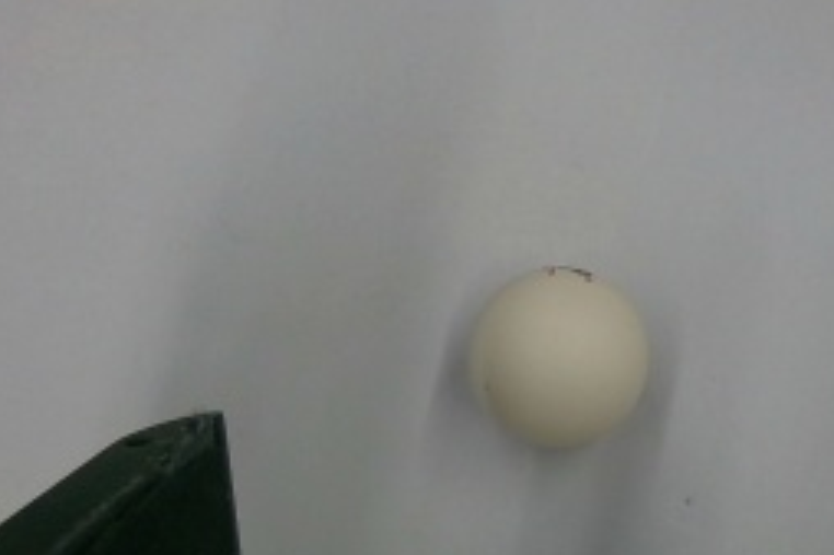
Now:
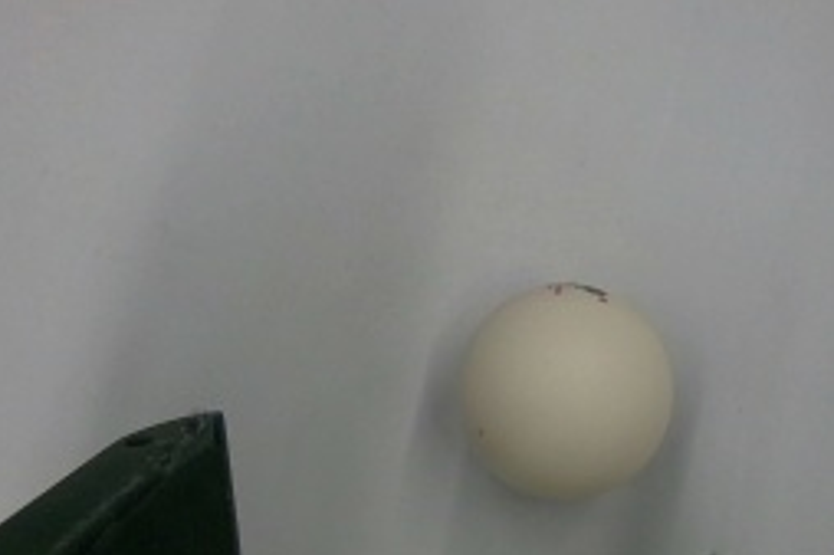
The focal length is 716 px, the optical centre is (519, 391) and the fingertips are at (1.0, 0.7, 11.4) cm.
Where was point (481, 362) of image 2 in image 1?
[483, 337]
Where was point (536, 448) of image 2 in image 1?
[528, 404]
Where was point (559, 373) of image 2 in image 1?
[548, 340]
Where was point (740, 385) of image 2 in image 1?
[714, 358]
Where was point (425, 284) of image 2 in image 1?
[441, 272]
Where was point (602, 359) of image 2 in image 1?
[584, 330]
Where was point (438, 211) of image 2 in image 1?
[454, 208]
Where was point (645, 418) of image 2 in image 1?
[621, 381]
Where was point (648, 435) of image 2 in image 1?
[625, 394]
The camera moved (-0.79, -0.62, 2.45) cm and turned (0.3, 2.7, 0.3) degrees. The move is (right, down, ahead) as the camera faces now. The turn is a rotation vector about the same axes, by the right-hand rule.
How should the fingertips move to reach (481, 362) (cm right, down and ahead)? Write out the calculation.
Same point in image 1: (483, 337)
Lens distortion: small
Without the rotation = (483, 337) rotated by (-0.3, -2.7, -0.3) degrees = (449, 341)
Shift in x = 449 - 481 = -32 px
Pixels from centre = 449 - 519 = -70 px
Depth = (focal length × move right - pixels from centre × move ahead) / shift = (716 × (-0.79) - (-70) × 2.45) / (-32) = (-565.64 - (-171.5)) / (-32) = -394.14 / (-32) = 12.3 cm
Right of the camera = (x - centre x) × depth / focal length = (481 - 519) × 12.3 / 716 = -0.7 cm
Down from the camera = (y - centre y) × depth / focal length = (362 - 391) × 12.3 / 716 = -0.5 cm
From the fingertips = (right, down, depth) - fingertips = (-0.7, -0.5, 12.3) - (1.0, 0.7, 11.4) = (-1.7, -1.2, 0.9) cm
Between the fingers? maybe
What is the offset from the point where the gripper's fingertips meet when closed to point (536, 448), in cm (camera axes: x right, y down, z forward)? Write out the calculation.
Same point in image 1: (528, 404)
Lens distortion: small
Without the rotation = (528, 404) rotated by (-0.3, -2.7, -0.3) degrees = (494, 408)
Shift in x = 494 - 536 = -42 px
Pixels from centre = 494 - 519 = -25 px
Depth = (focal length × move right - pixels from centre × move ahead) / shift = (716 × (-0.79) - (-25) × 2.45) / (-42) = (-565.64 - (-61.25)) / (-42) = -504.39 / (-42) = 12.0 cm
Right of the camera = (x - centre x) × depth / focal length = (536 - 519) × 12.0 / 716 = 0.3 cm
Down from the camera = (y - centre y) × depth / focal length = (448 - 391) × 12.0 / 716 = 1.0 cm
From the fingertips = (right, down, depth) - fingertips = (0.3, 1.0, 12.0) - (1.0, 0.7, 11.4) = (-0.7, 0.3, 0.6) cm
Between the fingers? maybe
